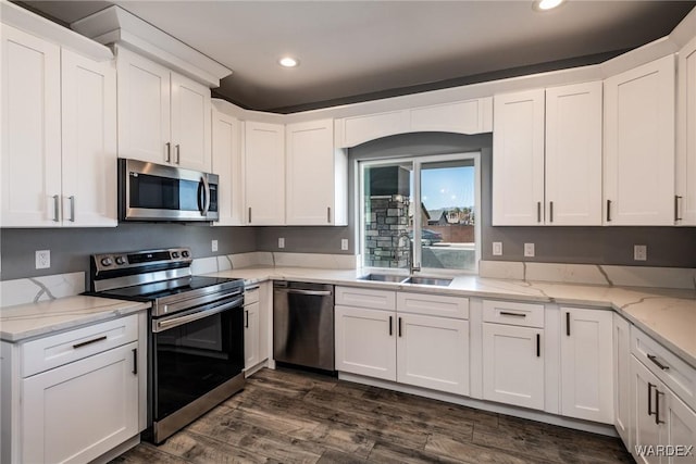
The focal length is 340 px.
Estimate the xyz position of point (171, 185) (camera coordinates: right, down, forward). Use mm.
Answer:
(-1301, -344, 2516)

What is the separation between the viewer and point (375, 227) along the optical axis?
11.9 feet

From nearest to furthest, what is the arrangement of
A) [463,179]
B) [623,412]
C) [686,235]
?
[623,412]
[686,235]
[463,179]

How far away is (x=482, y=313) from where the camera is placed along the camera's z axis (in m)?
2.45

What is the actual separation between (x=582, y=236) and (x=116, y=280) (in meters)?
3.50

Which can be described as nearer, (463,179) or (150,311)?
(150,311)

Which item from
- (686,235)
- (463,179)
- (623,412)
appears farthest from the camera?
(463,179)

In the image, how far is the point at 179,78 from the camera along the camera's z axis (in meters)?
2.65

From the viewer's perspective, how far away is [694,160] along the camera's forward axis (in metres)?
1.82

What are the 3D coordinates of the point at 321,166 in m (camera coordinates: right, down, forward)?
(-0.26, -0.64, 3.35)

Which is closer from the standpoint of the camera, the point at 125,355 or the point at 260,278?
the point at 125,355

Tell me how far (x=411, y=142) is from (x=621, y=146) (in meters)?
1.62

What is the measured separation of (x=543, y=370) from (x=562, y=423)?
0.39 meters

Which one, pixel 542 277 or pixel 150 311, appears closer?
pixel 150 311

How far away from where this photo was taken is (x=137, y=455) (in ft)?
6.64

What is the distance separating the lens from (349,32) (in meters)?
2.41

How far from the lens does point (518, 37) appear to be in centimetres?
248

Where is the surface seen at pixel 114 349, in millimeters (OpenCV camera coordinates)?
(-1323, 666, 1938)

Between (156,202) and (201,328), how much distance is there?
946 millimetres

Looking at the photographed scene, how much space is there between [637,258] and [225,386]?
325cm

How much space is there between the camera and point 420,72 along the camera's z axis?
3057mm

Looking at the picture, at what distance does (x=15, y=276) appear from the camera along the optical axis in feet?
6.46

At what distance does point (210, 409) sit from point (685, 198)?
3305 mm
